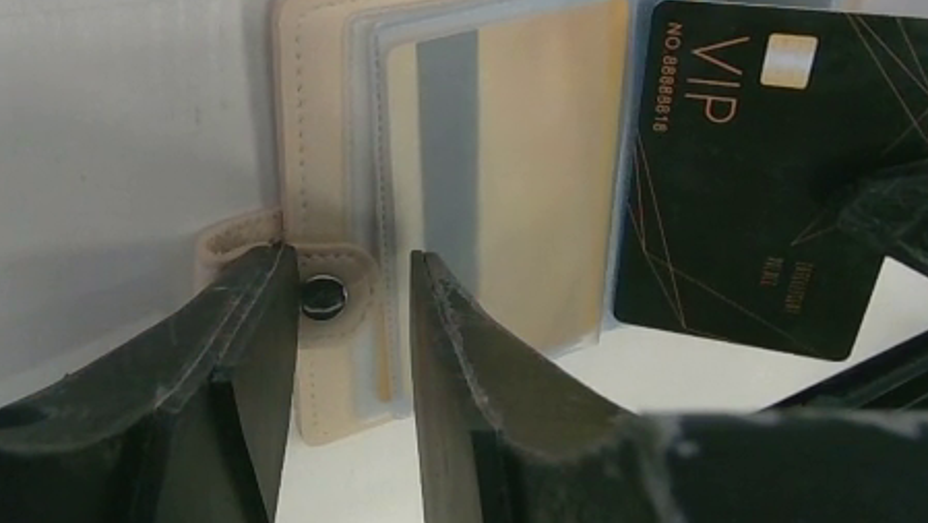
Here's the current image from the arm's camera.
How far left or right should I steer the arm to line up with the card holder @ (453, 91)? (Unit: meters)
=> That's 0.02 meters to the right.
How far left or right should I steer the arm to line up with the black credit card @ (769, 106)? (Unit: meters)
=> That's 0.09 meters to the right.
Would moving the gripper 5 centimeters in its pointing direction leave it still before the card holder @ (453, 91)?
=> No.
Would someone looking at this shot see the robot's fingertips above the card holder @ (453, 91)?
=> No.
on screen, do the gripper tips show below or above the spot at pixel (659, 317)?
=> In the shot, the gripper tips are above the spot at pixel (659, 317).
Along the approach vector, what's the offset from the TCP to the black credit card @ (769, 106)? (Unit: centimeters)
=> 4 centimeters forward.
